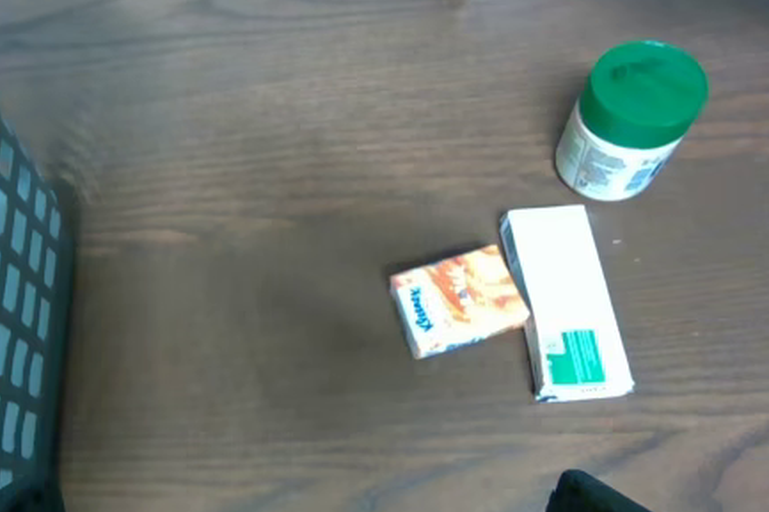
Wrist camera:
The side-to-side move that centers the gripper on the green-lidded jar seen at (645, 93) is 20cm right.
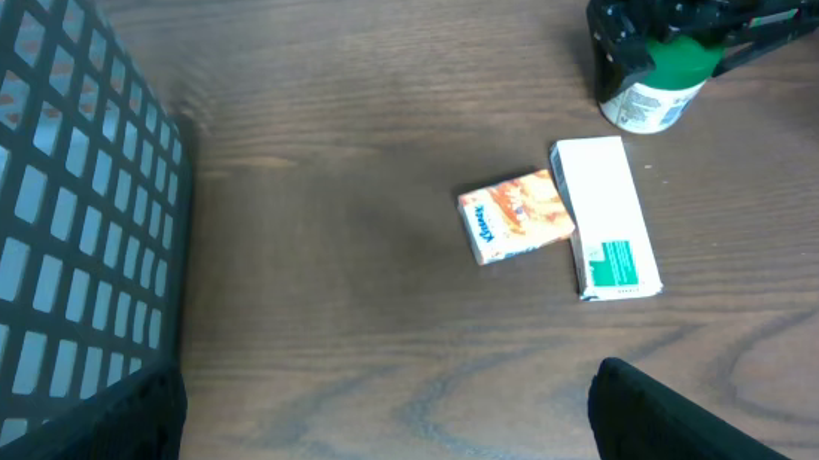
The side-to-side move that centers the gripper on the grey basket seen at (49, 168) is 17cm left.
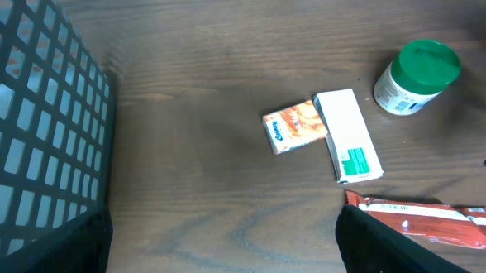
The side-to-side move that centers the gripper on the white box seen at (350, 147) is 16cm right.
